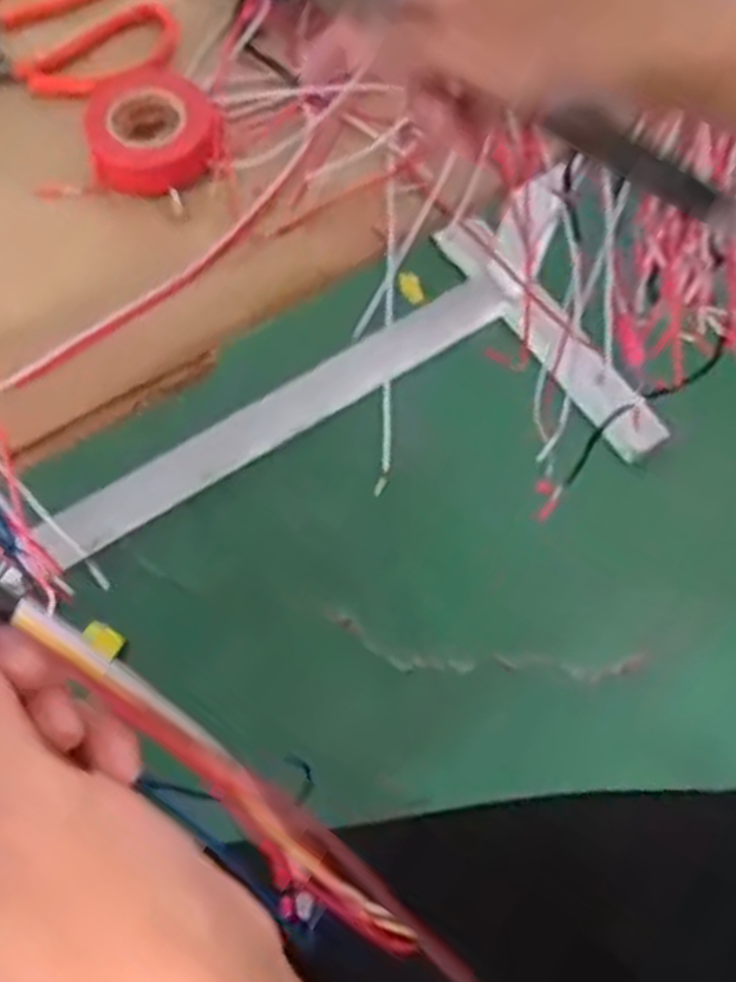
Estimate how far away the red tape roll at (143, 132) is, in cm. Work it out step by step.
Endpoints: (84, 133), (221, 133)
Real size ≈ 6.4 cm
Apparent size = 221 - 84 = 137 px
Focal length ≈ 1050 px
Distance = focal length × real size / apparent size = 1050 × 6.4 / 137 = 49.1 cm
